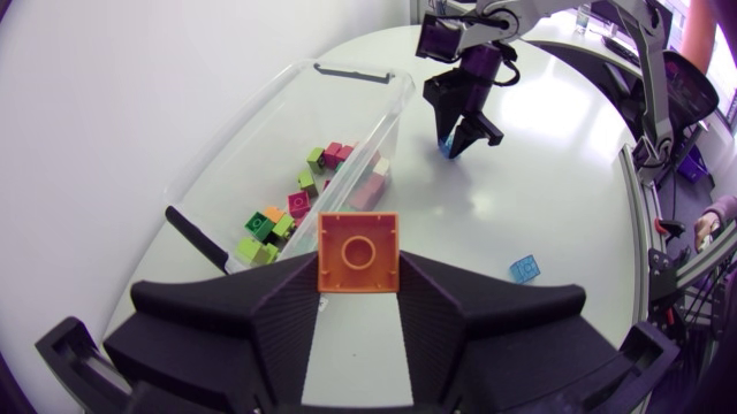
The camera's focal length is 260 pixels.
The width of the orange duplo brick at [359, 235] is 3.3 centimetres.
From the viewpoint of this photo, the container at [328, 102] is 39.0 centimetres away.
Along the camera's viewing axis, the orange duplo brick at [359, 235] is 10.7 centimetres out.
